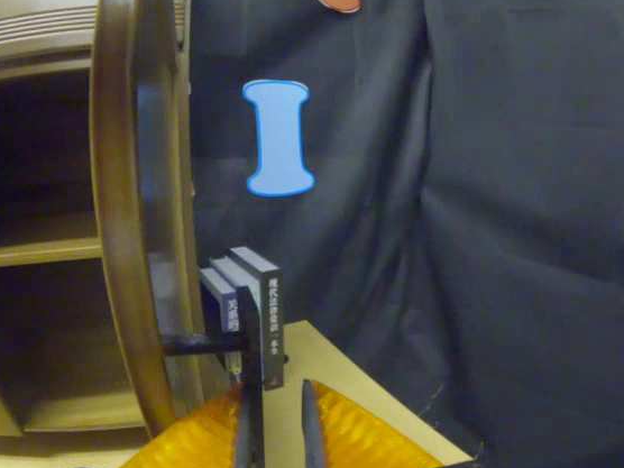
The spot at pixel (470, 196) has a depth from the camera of 35.6 in.
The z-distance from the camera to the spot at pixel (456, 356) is 39.5 in.
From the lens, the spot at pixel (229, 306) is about 22.8 in away.
